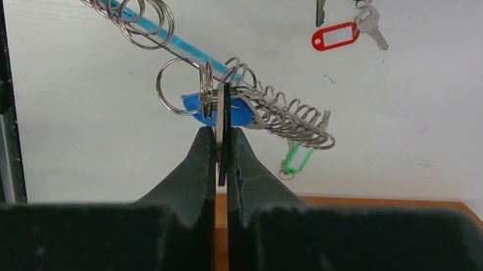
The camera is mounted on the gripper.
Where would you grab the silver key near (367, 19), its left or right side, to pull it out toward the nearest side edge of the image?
right
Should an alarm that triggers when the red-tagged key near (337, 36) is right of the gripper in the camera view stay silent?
no
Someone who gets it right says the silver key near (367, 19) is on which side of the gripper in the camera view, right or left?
right
